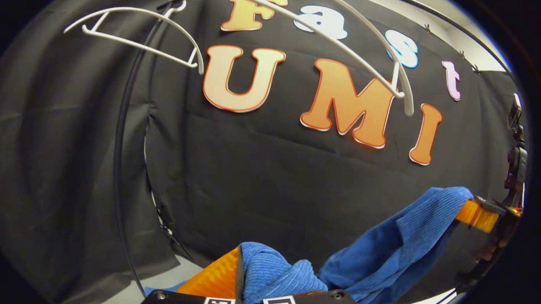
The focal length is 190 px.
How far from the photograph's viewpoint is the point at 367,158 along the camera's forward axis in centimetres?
60.3

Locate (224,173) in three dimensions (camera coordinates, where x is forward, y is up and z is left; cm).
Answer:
(70.2, -9.6, 17.6)

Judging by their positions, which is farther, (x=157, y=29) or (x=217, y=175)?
(x=217, y=175)

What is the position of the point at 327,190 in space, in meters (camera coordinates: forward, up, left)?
(0.643, -0.155, -0.210)

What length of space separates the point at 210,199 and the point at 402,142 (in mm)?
806

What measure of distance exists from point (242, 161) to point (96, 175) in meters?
0.576

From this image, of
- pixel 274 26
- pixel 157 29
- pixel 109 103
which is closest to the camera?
pixel 157 29

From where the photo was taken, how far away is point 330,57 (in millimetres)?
577

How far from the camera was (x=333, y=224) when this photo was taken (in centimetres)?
65.5

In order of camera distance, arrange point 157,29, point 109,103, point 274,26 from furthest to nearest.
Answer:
1. point 274,26
2. point 109,103
3. point 157,29

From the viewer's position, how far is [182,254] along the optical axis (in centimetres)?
85.0

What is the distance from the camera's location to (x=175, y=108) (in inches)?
27.10

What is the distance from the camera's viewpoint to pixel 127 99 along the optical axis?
0.253 meters

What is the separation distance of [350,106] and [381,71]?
0.742ft

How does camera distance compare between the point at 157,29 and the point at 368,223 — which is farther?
the point at 368,223

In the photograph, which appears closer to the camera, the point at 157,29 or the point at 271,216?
the point at 157,29

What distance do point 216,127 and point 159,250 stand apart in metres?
0.812

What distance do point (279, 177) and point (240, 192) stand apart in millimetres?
171

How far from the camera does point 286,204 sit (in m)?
0.676

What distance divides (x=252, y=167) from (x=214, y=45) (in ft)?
1.928

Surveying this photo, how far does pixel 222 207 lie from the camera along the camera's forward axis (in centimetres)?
72.4

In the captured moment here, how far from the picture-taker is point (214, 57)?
2.074 feet

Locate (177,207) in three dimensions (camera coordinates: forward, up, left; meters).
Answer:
(0.774, -0.299, 0.438)
